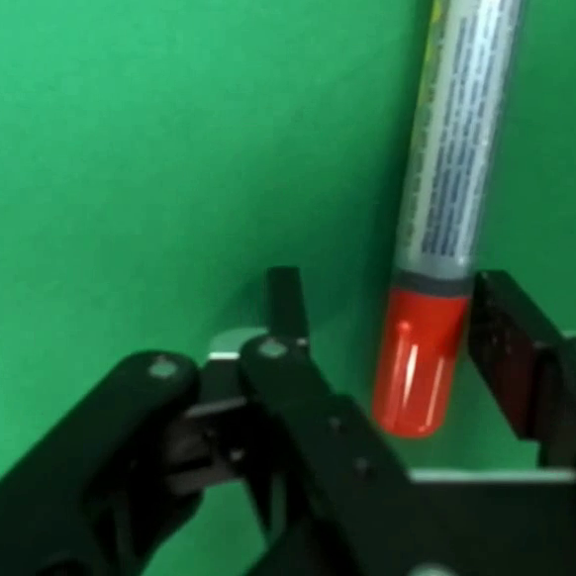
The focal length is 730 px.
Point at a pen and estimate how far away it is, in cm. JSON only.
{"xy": [465, 110], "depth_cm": 15.0}
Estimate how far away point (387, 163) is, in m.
0.168
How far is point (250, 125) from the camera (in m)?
0.165
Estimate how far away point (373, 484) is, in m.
0.085
